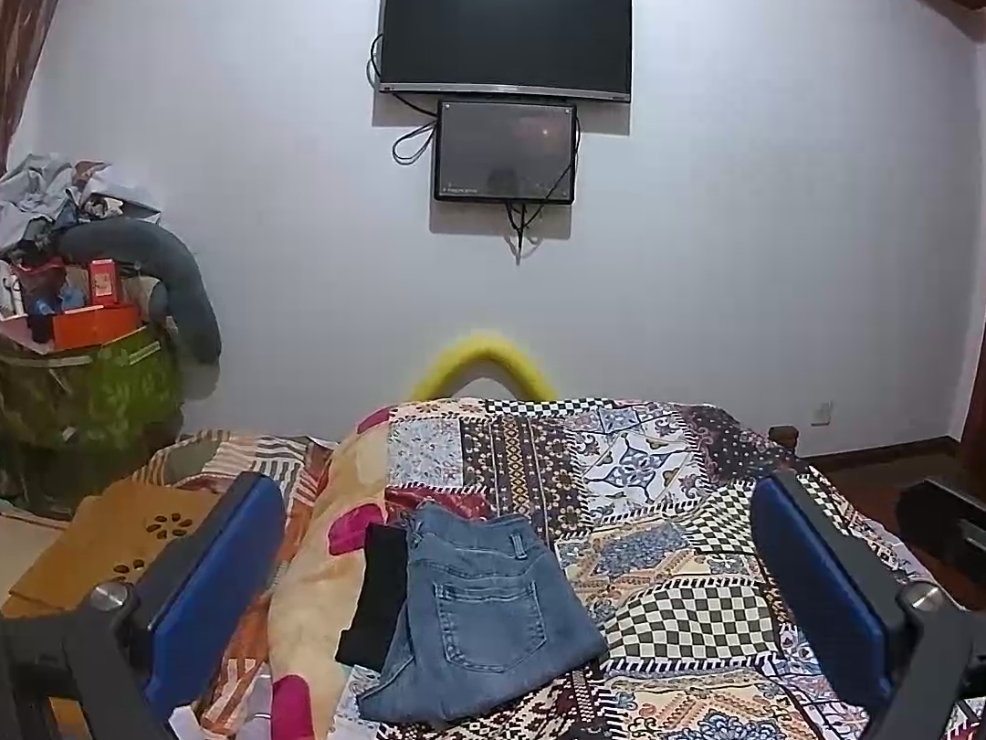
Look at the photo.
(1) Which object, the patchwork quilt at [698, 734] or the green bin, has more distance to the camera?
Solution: green bin
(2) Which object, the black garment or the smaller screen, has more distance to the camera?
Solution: smaller screen
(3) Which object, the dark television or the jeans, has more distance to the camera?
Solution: dark television
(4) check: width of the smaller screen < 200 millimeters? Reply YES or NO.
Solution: NO
